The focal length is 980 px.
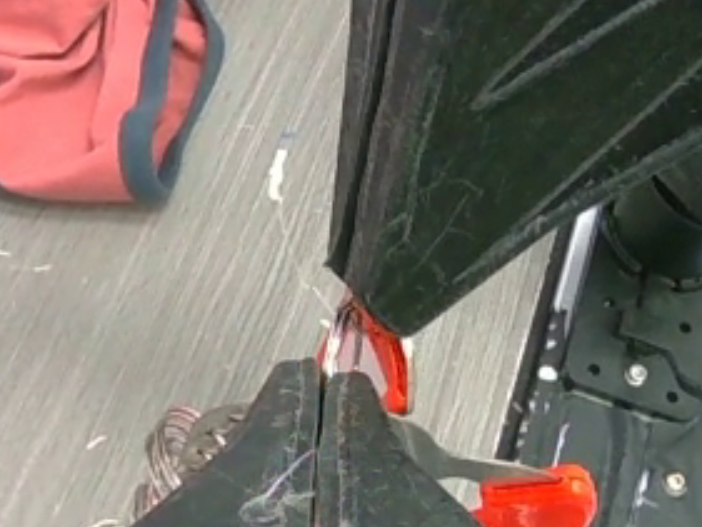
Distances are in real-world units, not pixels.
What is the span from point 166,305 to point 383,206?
0.361 metres

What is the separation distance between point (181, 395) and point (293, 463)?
36.5cm

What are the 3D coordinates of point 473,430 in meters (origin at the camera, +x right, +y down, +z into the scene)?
(0.058, 0.080, 0.467)

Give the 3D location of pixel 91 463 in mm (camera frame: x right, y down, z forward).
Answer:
(-118, 90, 438)

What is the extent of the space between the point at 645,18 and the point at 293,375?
0.067 metres

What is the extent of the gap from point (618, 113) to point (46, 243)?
0.401 meters

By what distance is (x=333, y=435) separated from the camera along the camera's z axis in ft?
0.372

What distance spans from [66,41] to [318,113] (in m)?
0.141

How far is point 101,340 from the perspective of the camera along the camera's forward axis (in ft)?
1.531

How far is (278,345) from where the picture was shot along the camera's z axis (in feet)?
1.565

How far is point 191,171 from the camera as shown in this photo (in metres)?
0.518

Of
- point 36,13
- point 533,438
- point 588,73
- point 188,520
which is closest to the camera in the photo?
point 188,520

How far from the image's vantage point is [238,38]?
565 millimetres

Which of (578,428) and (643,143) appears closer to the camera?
(643,143)

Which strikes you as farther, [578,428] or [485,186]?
[578,428]

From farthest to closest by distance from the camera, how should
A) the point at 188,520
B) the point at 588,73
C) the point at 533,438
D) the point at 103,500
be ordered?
the point at 533,438, the point at 103,500, the point at 588,73, the point at 188,520

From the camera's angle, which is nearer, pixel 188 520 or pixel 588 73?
pixel 188 520

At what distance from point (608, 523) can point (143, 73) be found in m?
0.324

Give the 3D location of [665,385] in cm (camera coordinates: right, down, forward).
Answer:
(15.4, 6.0, 48.1)

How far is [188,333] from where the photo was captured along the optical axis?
1.556ft

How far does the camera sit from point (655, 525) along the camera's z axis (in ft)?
1.487

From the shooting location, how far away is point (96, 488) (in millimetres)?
433

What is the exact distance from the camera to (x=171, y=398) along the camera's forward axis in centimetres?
45.8
